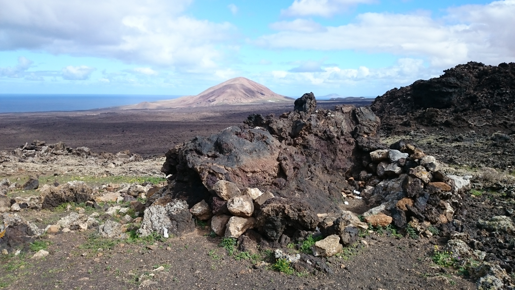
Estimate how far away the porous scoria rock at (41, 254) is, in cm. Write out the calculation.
Edges: (31, 257), (48, 252)
Physical size ≈ 32.3 cm
Apparent size = √((48 − 31)² + (257 − 252)²) = 18 px
Focal length ≈ 350 px
Distance = focal length × physical size ÷ apparent size = 350 × 32.3 ÷ 18 = 628.1 cm
